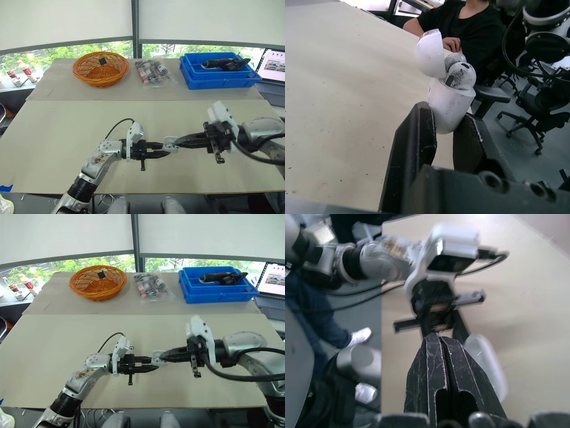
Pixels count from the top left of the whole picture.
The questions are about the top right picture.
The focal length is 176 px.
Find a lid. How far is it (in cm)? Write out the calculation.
Location: (431, 52)
Opposite edges: (415, 54), (444, 53)
Size in pixels = √((444 - 415)² + (54 - 53)²) = 29 px
Real size ≈ 1.3 cm
Depth = focal length × real size / size in pixels = 176 × 1.3 / 29 = 7.9 cm
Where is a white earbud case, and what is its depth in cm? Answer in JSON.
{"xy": [449, 102], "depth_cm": 7.8}
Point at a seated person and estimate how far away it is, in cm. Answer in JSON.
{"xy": [471, 27], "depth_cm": 88.6}
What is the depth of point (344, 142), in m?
0.175
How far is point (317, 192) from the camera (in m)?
0.132
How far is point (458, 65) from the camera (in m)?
0.079
